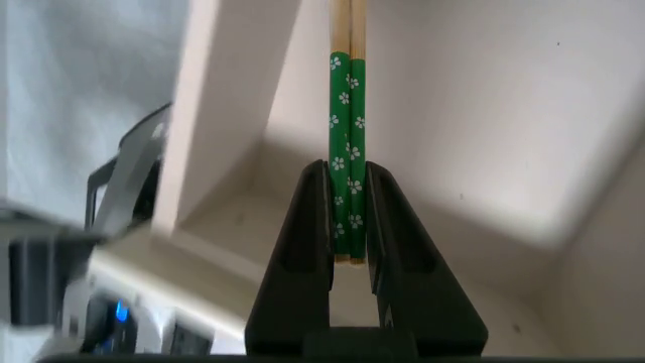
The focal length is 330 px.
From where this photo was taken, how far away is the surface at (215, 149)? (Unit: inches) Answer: 10.4 inches or so.
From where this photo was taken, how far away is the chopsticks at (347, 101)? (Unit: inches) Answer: 4.7 inches or so.
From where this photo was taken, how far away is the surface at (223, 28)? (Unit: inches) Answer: 8.1 inches or so.
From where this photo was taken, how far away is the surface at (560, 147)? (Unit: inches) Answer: 11.6 inches or so.
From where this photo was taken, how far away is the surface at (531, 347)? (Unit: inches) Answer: 10.3 inches or so.
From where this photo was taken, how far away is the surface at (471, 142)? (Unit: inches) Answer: 12.2 inches or so.
